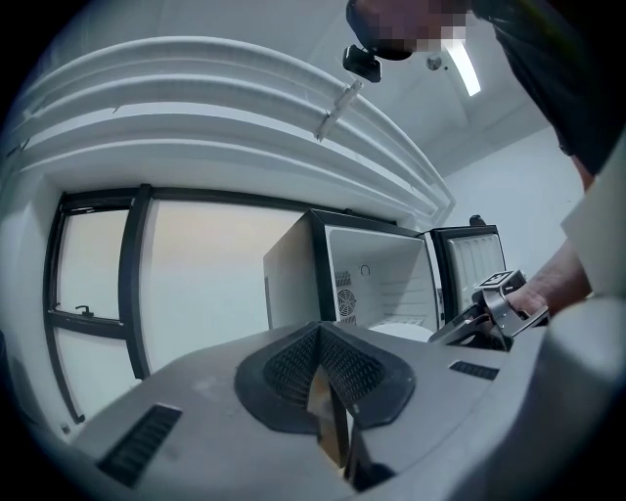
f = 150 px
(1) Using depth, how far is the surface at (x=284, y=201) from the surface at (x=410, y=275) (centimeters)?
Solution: 102.6 cm.
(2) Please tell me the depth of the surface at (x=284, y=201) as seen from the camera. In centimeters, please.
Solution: 114.5 cm.
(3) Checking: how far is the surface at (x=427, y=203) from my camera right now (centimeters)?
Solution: 175.7 cm.
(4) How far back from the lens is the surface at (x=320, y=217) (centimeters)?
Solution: 20.6 cm.
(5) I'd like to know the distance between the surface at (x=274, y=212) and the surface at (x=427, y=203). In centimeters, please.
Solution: 206.5 cm.
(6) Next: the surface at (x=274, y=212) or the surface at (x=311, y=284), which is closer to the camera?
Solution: The surface at (x=311, y=284).
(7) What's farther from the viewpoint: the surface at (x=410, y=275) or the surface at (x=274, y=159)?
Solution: The surface at (x=274, y=159).
